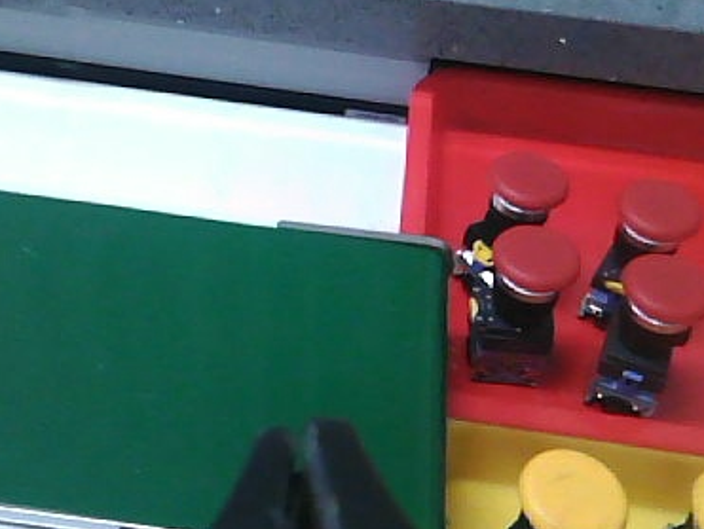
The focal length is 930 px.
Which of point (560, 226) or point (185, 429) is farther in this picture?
point (560, 226)

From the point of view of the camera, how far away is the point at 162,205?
518 mm

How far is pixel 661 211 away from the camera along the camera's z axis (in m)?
0.43

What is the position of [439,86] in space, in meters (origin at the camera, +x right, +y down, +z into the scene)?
(0.052, -0.107, 0.562)

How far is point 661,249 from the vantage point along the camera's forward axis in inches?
17.21

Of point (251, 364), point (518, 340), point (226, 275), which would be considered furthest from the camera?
point (518, 340)

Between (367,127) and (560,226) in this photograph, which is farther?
(367,127)

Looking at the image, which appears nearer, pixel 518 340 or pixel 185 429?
pixel 185 429

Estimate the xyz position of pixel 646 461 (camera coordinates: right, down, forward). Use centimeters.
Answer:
(12.3, 8.3, 40.6)

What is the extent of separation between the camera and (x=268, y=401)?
1.155 feet

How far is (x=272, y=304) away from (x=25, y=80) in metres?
0.29

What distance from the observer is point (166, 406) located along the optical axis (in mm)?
346

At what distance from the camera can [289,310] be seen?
1.254 ft

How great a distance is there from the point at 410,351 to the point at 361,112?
0.25m

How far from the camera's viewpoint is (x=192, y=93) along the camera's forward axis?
0.60 metres

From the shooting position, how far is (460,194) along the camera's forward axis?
54.2 cm

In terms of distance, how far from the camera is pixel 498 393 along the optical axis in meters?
0.45

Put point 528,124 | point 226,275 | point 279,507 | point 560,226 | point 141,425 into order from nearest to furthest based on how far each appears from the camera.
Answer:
1. point 279,507
2. point 141,425
3. point 226,275
4. point 560,226
5. point 528,124

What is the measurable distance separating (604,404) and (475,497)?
0.08 meters

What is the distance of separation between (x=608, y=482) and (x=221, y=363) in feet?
0.48

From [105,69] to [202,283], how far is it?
10.11 inches

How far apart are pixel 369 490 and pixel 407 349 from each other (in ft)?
0.92

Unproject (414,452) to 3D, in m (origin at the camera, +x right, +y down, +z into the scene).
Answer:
(0.023, 0.068, 0.343)
